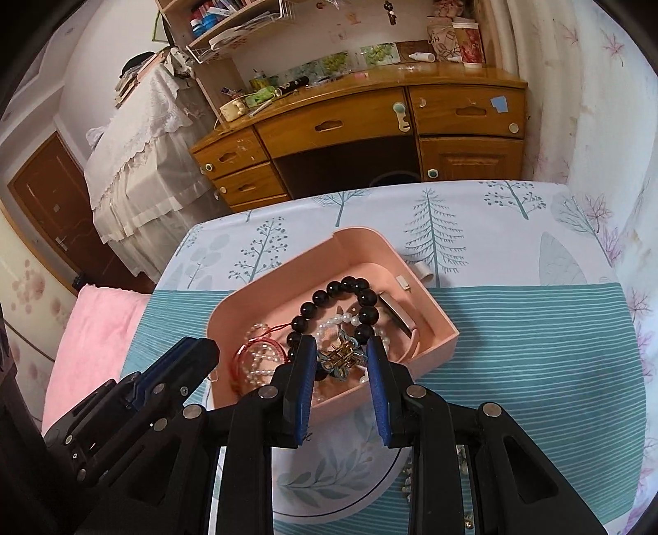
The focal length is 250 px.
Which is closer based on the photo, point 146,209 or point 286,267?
point 286,267

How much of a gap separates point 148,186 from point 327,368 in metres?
1.24

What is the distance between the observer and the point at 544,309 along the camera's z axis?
162mm

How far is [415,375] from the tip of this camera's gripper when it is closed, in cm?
6.4

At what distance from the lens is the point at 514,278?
189mm

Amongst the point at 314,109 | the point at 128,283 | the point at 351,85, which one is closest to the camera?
the point at 351,85

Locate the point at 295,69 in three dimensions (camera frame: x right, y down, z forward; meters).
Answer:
(-0.217, -1.031, 0.877)

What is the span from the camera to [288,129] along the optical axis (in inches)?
26.72

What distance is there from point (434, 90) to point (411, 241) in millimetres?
540

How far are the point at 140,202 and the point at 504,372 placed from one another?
1.50 m

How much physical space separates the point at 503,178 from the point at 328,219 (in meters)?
0.66

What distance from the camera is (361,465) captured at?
14.6cm

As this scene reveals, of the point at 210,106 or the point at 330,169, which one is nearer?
the point at 330,169

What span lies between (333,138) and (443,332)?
0.72 m

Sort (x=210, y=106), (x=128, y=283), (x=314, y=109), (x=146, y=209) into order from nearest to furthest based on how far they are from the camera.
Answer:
1. (x=314, y=109)
2. (x=210, y=106)
3. (x=146, y=209)
4. (x=128, y=283)

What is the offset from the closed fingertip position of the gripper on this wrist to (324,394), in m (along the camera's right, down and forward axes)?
(-0.013, 0.046, 0.044)

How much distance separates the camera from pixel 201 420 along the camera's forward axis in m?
0.06

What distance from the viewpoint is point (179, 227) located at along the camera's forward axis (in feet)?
3.46

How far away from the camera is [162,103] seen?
67.7 centimetres

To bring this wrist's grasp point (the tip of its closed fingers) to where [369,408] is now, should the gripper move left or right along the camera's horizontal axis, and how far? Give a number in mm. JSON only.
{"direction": "right", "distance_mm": 21}

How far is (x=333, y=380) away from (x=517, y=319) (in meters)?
0.16

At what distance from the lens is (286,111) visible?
0.62 metres

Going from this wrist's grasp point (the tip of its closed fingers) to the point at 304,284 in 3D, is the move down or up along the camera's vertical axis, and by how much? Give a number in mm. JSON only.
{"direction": "up", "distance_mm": 36}

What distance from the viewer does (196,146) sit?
0.77m

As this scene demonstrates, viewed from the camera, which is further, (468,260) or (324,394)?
(468,260)

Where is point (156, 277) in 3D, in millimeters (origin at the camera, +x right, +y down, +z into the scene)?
(-1377, -43, 1524)

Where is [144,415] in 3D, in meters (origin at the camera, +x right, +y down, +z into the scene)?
(-0.078, 0.052, 0.067)
